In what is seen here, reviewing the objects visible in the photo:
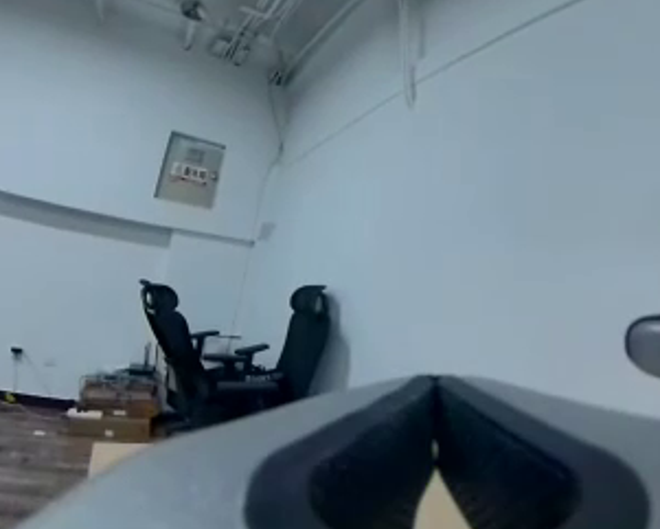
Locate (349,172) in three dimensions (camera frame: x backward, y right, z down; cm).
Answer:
(-178.5, 9.7, -50.4)

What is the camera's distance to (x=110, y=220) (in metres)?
2.386

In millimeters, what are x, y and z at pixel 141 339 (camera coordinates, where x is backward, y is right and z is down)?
(-2496, -1433, 576)

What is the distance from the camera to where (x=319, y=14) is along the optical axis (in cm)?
215.8

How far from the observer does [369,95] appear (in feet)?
5.675

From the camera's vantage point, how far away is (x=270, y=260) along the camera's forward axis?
2564mm

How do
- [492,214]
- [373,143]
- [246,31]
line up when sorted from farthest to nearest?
[246,31], [373,143], [492,214]

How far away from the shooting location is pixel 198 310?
2.641m

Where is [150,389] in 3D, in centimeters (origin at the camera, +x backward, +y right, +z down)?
(-224.5, -125.1, 86.2)

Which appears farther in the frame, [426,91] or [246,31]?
[246,31]

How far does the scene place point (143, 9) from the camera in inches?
85.65

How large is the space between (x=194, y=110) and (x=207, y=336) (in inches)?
69.00

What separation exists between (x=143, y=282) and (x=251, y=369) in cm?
78.8

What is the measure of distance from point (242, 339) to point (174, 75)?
86.09 inches

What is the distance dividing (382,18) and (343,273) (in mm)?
1604

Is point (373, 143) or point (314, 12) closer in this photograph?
point (373, 143)

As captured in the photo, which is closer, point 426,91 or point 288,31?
point 426,91

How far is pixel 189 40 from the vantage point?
2370 mm

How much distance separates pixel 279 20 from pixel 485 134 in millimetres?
2020

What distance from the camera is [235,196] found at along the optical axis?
108.43 inches

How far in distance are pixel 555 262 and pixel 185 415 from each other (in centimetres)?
203.8

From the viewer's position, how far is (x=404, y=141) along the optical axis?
4.633 ft

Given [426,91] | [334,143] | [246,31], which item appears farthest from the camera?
[246,31]
